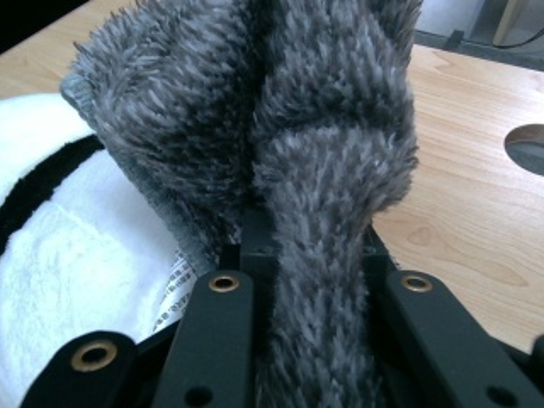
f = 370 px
### how far the surface at (x=45, y=41) from the surface at (x=369, y=250)
20.2 inches.

### From where this photo was taken, how far away is the surface at (x=211, y=284)?
2.9 inches.

### What's the camera depth reading for the surface at (x=369, y=250)?
3.1 inches.

### Given the surface at (x=167, y=70) and the surface at (x=45, y=41), return the one closer to the camera.
The surface at (x=167, y=70).

### Tell me how far it is between the surface at (x=167, y=70) and the surface at (x=419, y=133).
9.2 inches.

